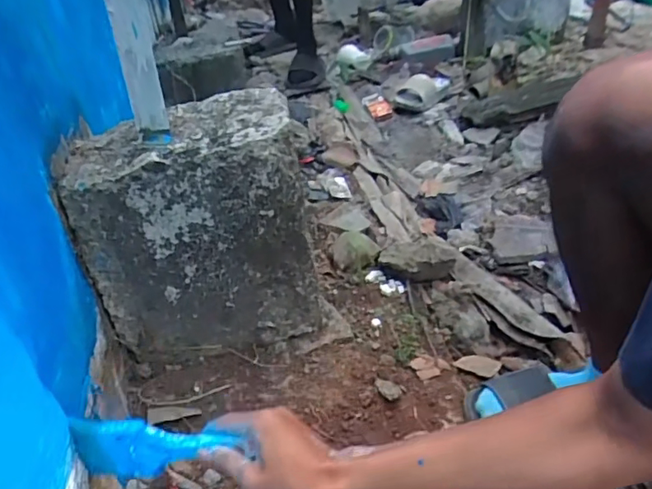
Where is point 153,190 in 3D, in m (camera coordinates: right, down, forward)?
(-0.200, -0.063, 0.624)

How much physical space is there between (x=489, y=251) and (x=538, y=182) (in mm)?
289

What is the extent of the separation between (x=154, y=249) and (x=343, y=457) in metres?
0.350

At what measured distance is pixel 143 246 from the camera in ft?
2.154

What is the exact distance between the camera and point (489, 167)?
1.288 meters

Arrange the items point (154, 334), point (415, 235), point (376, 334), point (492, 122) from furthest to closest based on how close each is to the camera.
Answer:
point (492, 122) → point (415, 235) → point (376, 334) → point (154, 334)

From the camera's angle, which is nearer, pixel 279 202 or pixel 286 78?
pixel 279 202

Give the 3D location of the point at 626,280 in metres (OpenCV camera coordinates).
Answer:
(0.267, 0.032, 0.477)

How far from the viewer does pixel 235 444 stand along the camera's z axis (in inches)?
19.03

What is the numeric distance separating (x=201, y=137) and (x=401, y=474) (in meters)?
0.446

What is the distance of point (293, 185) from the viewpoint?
0.650 m

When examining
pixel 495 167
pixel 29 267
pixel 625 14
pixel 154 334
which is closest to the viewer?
pixel 29 267

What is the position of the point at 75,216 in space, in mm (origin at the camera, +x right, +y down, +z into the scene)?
(-291, -33, 624)

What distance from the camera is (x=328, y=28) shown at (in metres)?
2.276

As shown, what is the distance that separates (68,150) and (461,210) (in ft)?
2.557

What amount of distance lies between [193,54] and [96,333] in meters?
1.095

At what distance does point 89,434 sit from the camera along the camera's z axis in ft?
1.725

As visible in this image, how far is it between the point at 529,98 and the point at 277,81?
2.705 ft

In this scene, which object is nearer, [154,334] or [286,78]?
[154,334]

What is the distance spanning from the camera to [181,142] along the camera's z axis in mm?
659

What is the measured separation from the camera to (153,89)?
658 mm

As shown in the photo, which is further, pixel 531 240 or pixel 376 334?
pixel 531 240

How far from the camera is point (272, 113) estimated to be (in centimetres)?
69.7
